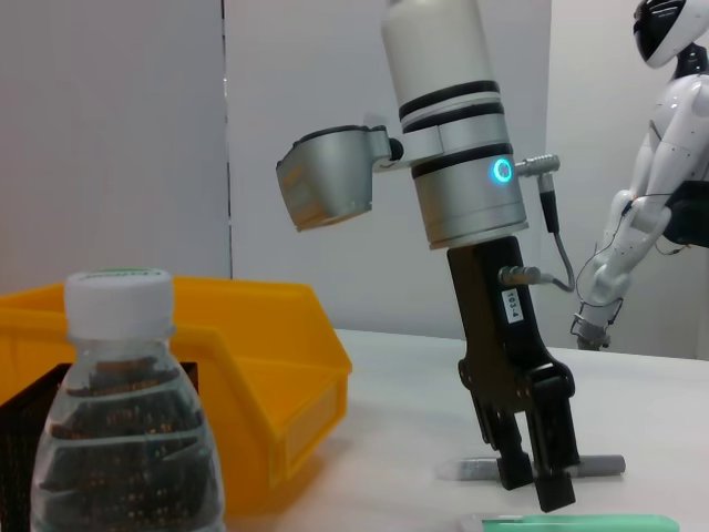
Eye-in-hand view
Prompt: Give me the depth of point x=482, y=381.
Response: 40.7 cm

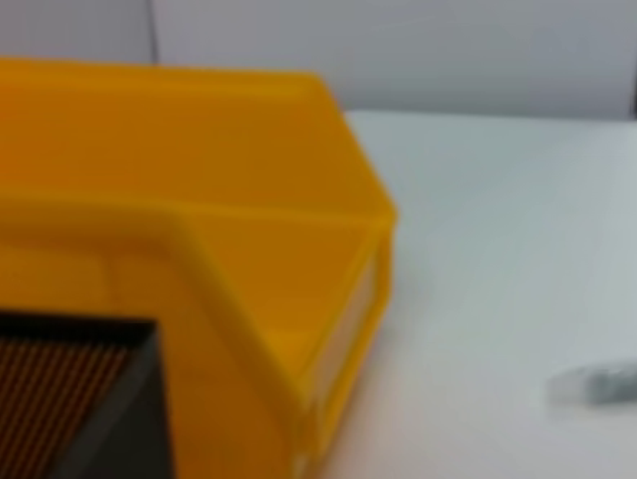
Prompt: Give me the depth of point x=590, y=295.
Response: 43.2 cm

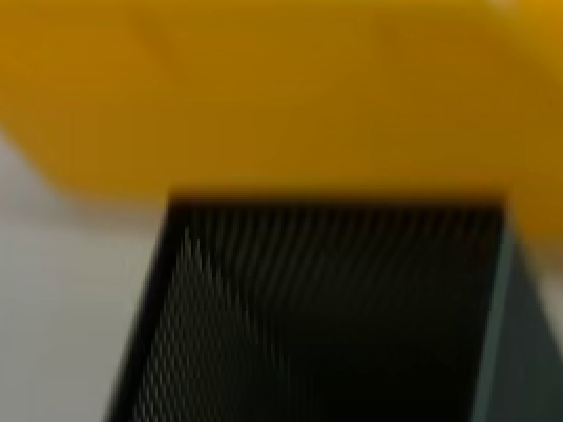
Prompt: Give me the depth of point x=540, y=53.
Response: 26.5 cm

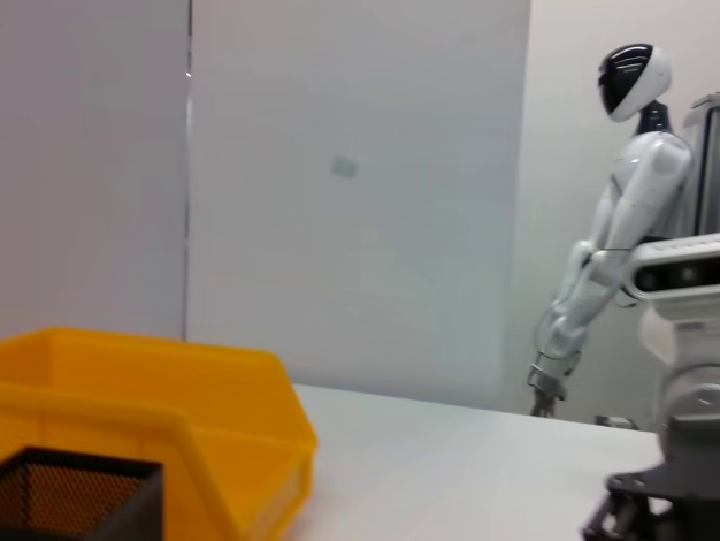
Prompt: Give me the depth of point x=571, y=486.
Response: 59.8 cm

